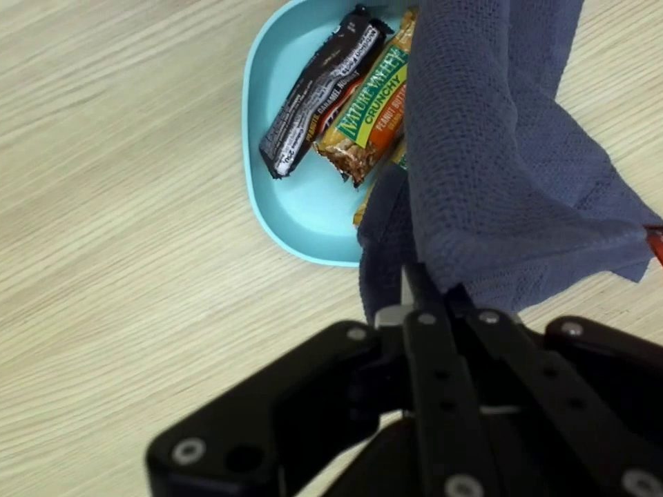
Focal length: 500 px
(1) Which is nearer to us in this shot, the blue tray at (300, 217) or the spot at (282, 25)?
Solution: the spot at (282, 25)
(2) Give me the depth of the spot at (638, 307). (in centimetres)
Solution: roughly 43.2 cm
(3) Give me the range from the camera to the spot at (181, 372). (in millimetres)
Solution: roughly 420 mm
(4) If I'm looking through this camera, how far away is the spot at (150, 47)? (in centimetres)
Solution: roughly 34.4 cm
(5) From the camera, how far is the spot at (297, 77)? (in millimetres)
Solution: roughly 356 mm
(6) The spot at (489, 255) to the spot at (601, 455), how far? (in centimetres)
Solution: roughly 8.4 cm
